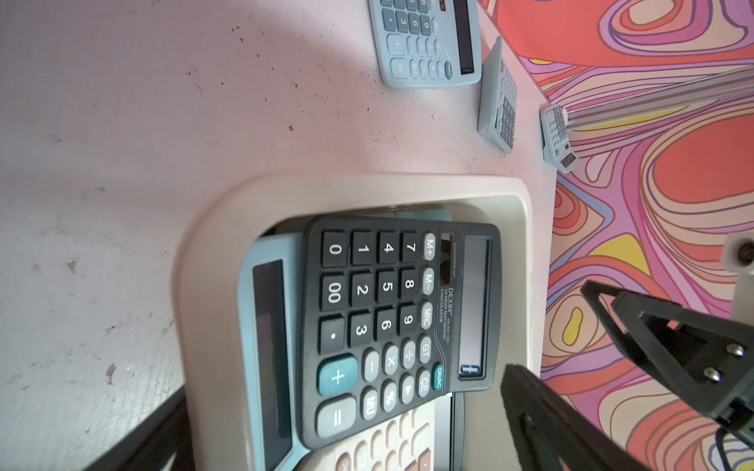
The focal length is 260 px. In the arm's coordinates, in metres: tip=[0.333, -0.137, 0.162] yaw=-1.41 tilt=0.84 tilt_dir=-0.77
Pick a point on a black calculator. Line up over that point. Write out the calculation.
Black calculator: pixel (404, 282)
Where the gripper would land: (319, 342)
Error right in the image ≈ 0.050 m
Error up in the image ≈ 0.022 m
Image right, in the arm's axes = (cos(yaw), sin(yaw)) = (cos(-1.41), sin(-1.41)) = (0.160, -0.987)
Image up, in the arm's axes = (-sin(yaw), cos(yaw)) = (0.987, 0.160)
Move = error right * image right + error up * image up = 0.050 * (0.160, -0.987) + 0.022 * (0.987, 0.160) = (0.030, -0.046) m
New position = tip + move = (0.333, -0.137) + (0.030, -0.046) = (0.363, -0.183) m
Length of the move = sqrt(0.030^2 + (-0.046)^2) = 0.055 m
Already lined up (within 0.02 m)? 0.055 >= 0.02, so no
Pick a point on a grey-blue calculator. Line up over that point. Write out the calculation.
Grey-blue calculator: pixel (428, 40)
Where the gripper would land: (319, 342)
Error right in the image ≈ 0.180 m
Error up in the image ≈ 0.253 m
Image right, in the arm's axes = (cos(yaw), sin(yaw)) = (cos(-1.41), sin(-1.41)) = (0.160, -0.987)
Image up, in the arm's axes = (-sin(yaw), cos(yaw)) = (0.987, 0.160)
Move = error right * image right + error up * image up = 0.180 * (0.160, -0.987) + 0.253 * (0.987, 0.160) = (0.279, -0.137) m
New position = tip + move = (0.333, -0.137) + (0.279, -0.137) = (0.612, -0.274) m
Length of the move = sqrt(0.279^2 + (-0.137)^2) = 0.311 m
Already lined up (within 0.02 m)? 0.311 >= 0.02, so no
